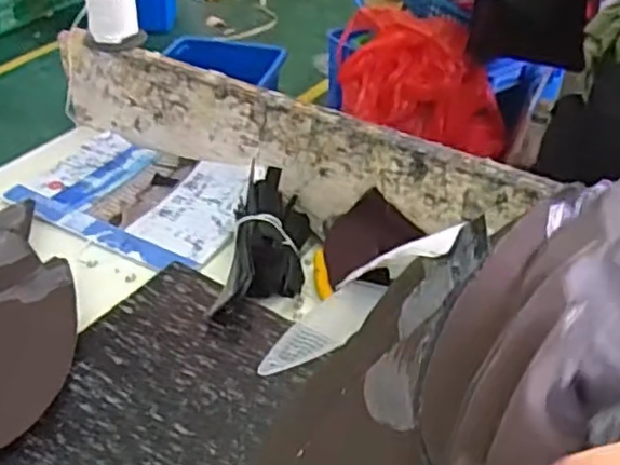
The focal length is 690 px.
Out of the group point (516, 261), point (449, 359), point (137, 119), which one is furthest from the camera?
point (137, 119)

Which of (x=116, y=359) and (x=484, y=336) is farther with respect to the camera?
(x=116, y=359)

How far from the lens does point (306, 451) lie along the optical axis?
0.348 meters

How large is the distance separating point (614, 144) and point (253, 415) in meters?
0.861

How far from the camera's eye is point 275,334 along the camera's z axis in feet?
1.549

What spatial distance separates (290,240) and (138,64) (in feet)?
0.743

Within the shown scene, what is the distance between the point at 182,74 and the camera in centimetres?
61.5

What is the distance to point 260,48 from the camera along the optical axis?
153.1 cm

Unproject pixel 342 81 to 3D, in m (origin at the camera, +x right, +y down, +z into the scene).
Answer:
(0.077, -0.374, 1.824)

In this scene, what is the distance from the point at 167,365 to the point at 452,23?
4.519ft

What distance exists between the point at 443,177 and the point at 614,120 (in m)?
0.665

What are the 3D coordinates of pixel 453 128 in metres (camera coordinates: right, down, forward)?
(0.339, -0.242, 1.750)

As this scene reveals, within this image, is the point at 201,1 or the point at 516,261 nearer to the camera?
the point at 516,261

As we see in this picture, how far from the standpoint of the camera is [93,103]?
69.6cm

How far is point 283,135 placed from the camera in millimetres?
583

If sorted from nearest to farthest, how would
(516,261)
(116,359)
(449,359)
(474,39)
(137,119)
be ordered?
1. (449,359)
2. (516,261)
3. (116,359)
4. (137,119)
5. (474,39)

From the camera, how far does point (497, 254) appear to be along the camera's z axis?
0.338 metres

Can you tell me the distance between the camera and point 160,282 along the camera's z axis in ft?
1.674

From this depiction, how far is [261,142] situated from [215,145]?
0.061 m

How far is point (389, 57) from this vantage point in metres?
1.698

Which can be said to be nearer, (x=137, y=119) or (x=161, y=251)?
(x=161, y=251)

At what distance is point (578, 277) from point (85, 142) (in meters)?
0.507

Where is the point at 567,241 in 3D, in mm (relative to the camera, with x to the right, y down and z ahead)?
(124, 6, 350)
